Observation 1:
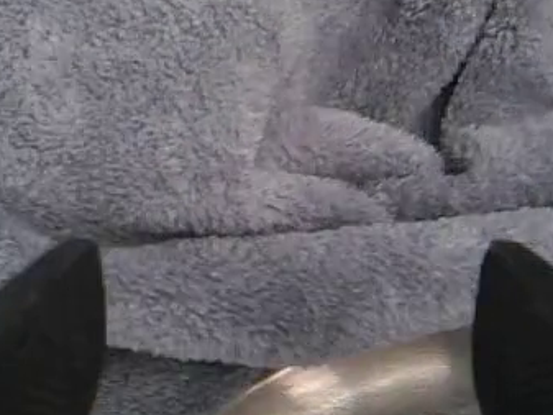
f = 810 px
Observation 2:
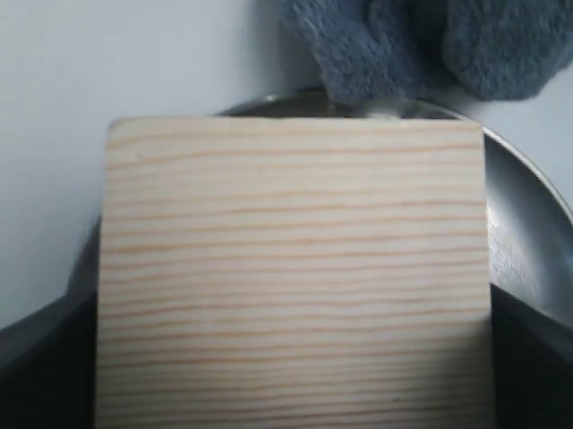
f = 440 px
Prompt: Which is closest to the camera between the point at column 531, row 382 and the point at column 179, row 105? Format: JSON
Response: {"result": "point at column 531, row 382"}

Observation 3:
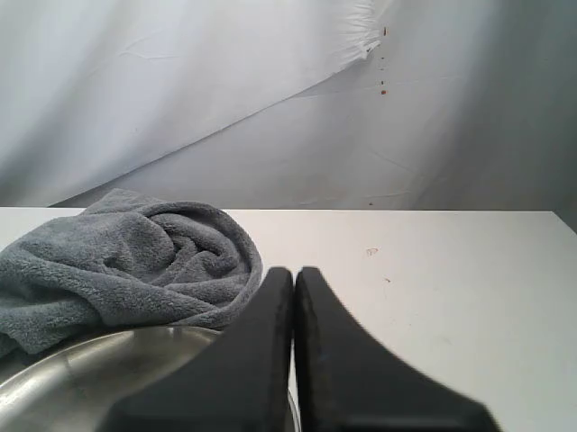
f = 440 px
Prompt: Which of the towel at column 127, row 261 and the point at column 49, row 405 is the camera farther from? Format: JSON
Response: {"result": "towel at column 127, row 261"}

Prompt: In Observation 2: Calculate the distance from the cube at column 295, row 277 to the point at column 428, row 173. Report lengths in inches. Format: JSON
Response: {"result_in": 1.2}

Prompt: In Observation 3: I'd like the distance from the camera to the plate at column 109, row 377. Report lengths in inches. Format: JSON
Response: {"result_in": 15.3}

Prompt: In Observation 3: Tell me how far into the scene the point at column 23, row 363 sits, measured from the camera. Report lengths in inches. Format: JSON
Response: {"result_in": 15.9}

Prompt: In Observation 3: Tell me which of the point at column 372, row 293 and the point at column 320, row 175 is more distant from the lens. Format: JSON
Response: {"result": "point at column 320, row 175"}

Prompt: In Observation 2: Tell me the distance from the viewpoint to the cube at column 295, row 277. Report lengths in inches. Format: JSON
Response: {"result_in": 3.1}

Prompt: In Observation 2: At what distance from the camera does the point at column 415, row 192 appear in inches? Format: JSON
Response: {"result_in": 3.3}

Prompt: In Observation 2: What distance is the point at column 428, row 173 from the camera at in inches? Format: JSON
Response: {"result_in": 3.3}

